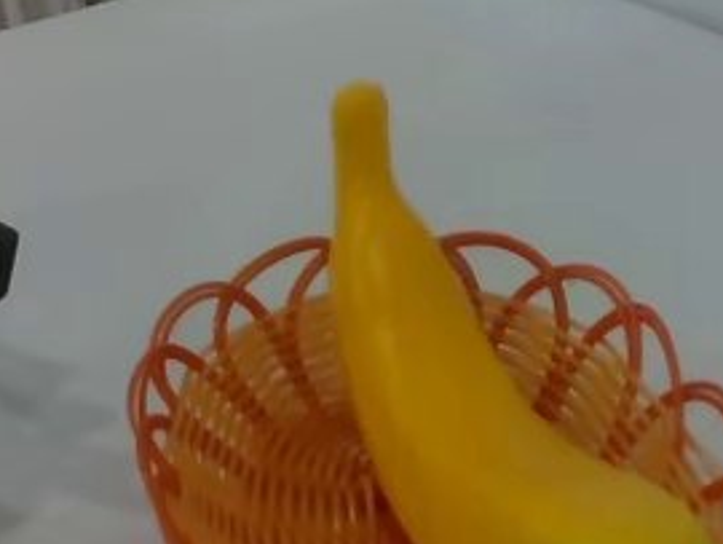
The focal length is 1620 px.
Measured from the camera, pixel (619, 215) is 52.1 cm away.
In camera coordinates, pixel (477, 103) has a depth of 61.3 cm.
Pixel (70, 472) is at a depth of 42.2 cm.
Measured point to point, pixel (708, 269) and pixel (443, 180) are 10.8 cm apart.
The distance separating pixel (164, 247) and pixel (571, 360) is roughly 17.8 cm.
